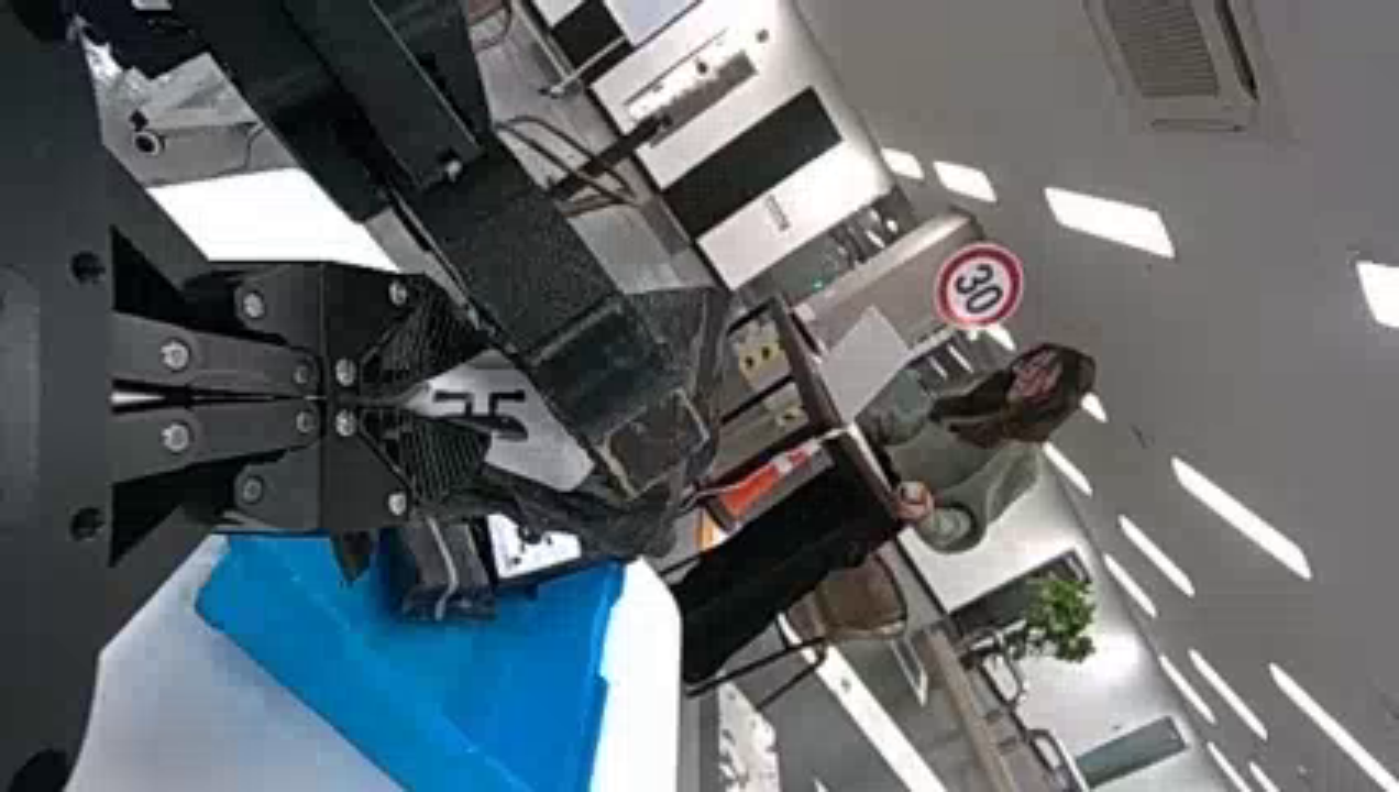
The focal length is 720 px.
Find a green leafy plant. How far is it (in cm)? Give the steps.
Position in the image: (1050, 635)
Edge pixels: (1024, 620), (1090, 620)
Size in pixels = 1090 - 1024 = 66 px
Physical size ≈ 60.6 cm
Distance from the camera = focal length * physical size / size in pixels = 720 * 60.6 / 66 = 661.1 cm
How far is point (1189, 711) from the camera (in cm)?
662.6
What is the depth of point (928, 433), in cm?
213.0
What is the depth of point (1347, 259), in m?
2.57
